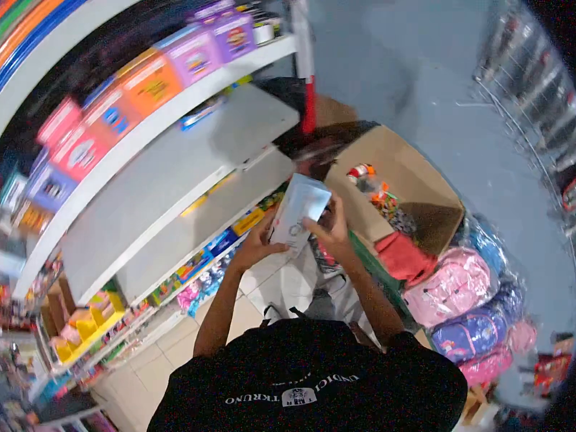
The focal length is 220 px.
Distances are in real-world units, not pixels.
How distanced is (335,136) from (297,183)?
658 millimetres

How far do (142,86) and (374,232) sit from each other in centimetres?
73.2

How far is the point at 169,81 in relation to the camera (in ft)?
0.853

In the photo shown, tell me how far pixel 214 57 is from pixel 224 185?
58.4 centimetres

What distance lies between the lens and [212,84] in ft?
1.094

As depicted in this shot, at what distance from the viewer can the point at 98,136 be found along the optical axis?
0.750 ft

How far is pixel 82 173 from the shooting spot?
0.240 metres

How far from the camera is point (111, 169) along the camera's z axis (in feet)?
0.939

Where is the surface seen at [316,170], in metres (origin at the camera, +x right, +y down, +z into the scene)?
(0.140, -0.221, 1.061)

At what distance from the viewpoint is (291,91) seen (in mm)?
908

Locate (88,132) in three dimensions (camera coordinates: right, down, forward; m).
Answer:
(-0.289, -0.129, 0.209)

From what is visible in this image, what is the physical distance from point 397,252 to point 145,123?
2.480 ft

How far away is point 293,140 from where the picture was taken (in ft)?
3.263

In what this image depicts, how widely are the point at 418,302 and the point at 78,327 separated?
1511mm

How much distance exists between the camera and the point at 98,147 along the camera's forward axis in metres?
0.241

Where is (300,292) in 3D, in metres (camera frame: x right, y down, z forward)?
(0.090, 0.490, 1.378)

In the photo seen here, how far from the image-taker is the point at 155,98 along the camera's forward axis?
262mm

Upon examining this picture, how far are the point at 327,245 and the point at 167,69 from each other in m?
0.413
